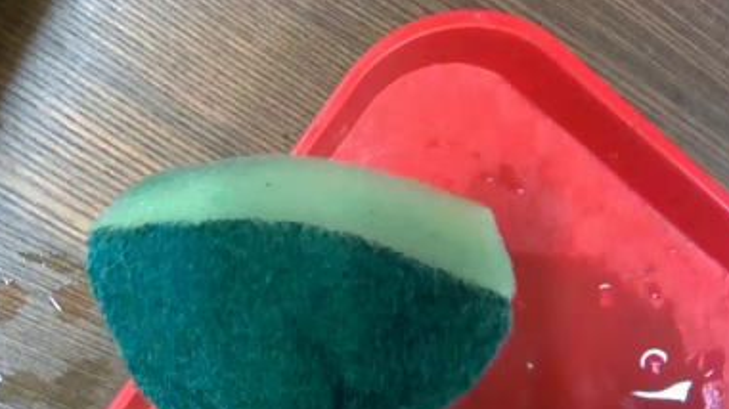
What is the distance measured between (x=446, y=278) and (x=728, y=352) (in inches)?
8.34

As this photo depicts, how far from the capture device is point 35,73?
18.4 cm

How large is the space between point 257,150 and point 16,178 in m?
0.077

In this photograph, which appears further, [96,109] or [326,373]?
[96,109]

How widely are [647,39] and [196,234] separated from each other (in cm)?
19.6

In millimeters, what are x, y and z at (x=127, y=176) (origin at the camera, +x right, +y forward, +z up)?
(-76, 194, 9)

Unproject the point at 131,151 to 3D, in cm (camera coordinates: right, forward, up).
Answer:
(-7.5, 19.3, 1.7)

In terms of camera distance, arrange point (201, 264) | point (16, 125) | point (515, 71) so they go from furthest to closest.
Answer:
point (515, 71)
point (16, 125)
point (201, 264)

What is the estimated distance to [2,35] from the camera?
0.180m

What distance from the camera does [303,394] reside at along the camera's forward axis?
0.082 meters

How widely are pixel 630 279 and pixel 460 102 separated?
9.3 centimetres

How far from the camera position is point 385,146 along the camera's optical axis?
0.684ft

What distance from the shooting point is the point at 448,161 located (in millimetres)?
214

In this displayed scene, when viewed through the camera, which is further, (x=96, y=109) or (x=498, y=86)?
(x=498, y=86)

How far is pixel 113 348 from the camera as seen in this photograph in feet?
0.660

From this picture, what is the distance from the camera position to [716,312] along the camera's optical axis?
0.247 m

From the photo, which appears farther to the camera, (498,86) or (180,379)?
(498,86)

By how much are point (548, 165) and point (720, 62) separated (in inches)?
2.84

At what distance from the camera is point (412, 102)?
0.208m

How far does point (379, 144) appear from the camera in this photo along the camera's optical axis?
20.8 centimetres

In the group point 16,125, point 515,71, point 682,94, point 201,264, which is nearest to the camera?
point 201,264

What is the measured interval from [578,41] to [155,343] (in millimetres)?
185

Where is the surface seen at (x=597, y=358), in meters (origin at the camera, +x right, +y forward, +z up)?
(0.087, 0.239, -0.058)
